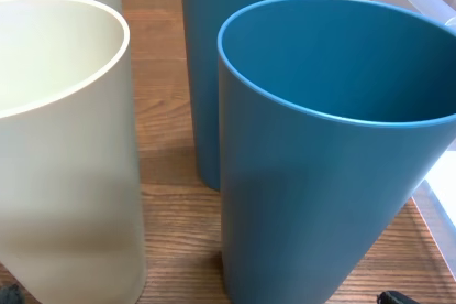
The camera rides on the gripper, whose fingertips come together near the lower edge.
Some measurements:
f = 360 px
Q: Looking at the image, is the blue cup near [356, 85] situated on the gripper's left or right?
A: Right.
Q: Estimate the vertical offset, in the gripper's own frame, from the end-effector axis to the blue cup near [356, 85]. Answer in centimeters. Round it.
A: Up: 4 cm.
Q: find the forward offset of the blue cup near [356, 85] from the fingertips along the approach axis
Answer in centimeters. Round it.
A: 10 cm.
